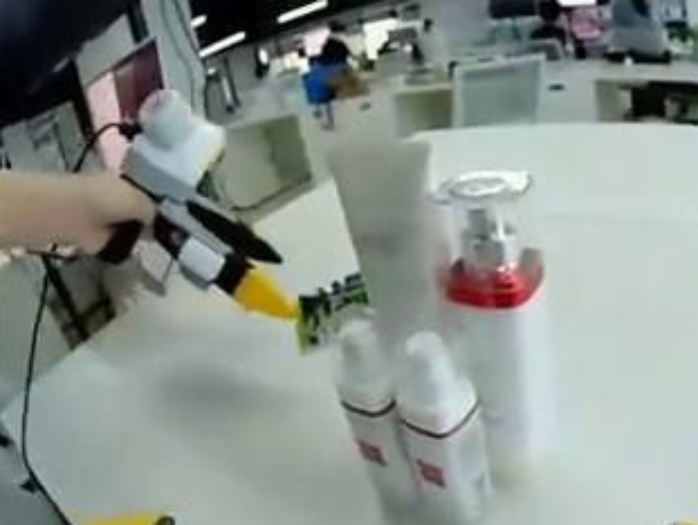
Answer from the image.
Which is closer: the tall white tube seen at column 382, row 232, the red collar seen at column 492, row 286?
The red collar is in front.
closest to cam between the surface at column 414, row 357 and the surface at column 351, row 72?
It looks like the surface at column 414, row 357 is nearer.
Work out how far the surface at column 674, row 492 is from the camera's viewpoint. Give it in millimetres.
187 mm or so.
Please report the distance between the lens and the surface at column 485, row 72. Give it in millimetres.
I'd estimate 1734 mm.
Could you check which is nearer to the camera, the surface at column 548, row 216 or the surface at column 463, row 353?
That would be the surface at column 463, row 353.
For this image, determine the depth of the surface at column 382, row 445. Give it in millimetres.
Close to 210 mm.
